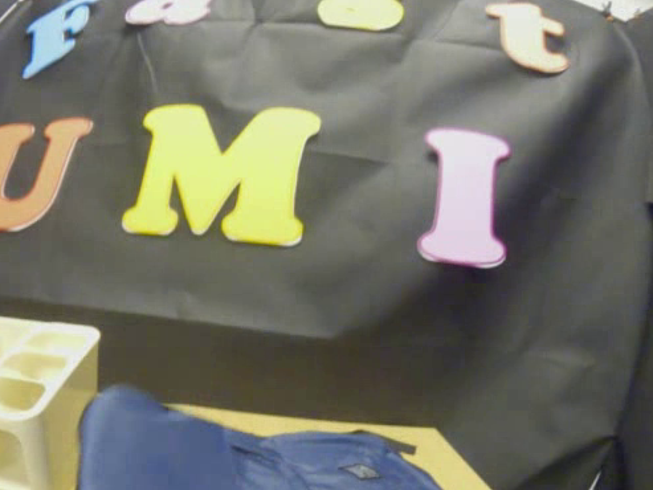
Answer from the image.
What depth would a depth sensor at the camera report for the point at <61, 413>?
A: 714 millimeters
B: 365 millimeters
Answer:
B
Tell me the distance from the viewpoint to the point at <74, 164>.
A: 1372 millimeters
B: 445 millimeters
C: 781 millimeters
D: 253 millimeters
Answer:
C
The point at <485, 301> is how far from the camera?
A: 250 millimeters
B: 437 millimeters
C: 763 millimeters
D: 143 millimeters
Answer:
C
